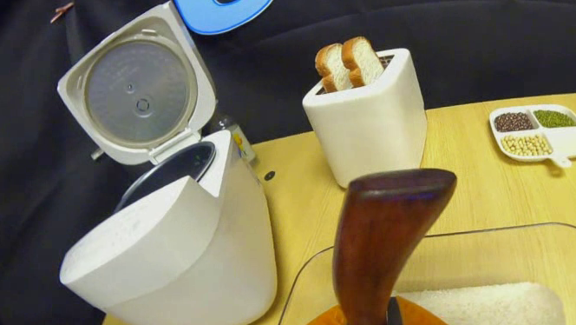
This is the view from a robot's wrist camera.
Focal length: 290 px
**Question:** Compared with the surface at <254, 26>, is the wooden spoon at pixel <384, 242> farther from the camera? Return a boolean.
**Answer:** false

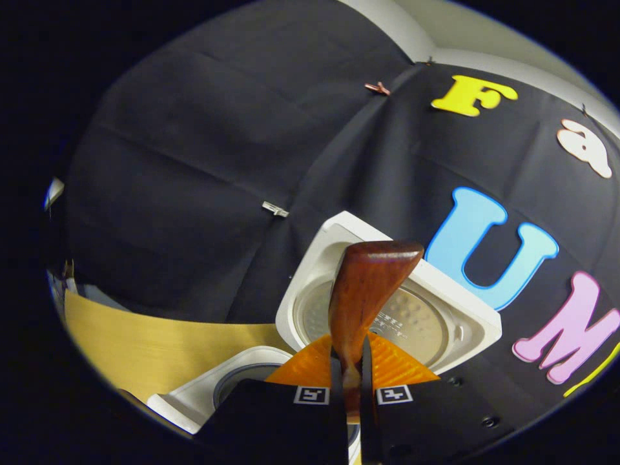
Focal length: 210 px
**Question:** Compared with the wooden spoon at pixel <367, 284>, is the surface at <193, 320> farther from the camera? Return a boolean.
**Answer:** true

